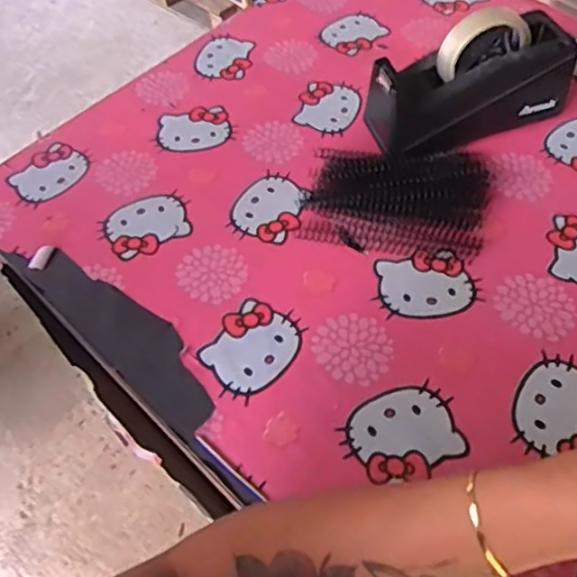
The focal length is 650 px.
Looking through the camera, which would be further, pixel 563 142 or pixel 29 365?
pixel 29 365

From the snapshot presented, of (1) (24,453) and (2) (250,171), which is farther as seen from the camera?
(1) (24,453)

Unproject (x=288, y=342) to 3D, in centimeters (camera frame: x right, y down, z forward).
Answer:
(0.0, 4.4, 56.3)

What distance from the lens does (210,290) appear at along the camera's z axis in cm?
60.0

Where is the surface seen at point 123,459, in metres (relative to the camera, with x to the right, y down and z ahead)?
(-0.357, 0.365, 1.470)

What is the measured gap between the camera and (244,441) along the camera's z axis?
1.705ft

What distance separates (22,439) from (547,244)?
4.344ft

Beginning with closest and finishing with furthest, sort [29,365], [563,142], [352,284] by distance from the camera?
1. [352,284]
2. [563,142]
3. [29,365]

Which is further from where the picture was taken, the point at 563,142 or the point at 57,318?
the point at 563,142

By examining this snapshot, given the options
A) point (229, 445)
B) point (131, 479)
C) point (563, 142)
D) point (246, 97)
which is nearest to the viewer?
point (229, 445)

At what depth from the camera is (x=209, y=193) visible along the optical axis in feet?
2.20

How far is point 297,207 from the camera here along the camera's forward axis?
642 millimetres

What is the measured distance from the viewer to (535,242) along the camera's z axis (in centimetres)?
59.6

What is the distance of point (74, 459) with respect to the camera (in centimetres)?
149.2

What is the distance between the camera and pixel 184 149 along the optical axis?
0.72 m

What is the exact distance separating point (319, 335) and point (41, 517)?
113.7cm

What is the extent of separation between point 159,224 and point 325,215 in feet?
0.55

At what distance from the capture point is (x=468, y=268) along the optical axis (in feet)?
1.93

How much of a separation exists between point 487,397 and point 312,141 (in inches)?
12.98

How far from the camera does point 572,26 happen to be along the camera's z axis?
2.548 feet

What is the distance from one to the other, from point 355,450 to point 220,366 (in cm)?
13.1

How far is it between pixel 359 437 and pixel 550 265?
237 millimetres

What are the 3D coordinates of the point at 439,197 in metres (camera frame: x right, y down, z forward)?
(0.147, -0.089, 0.621)
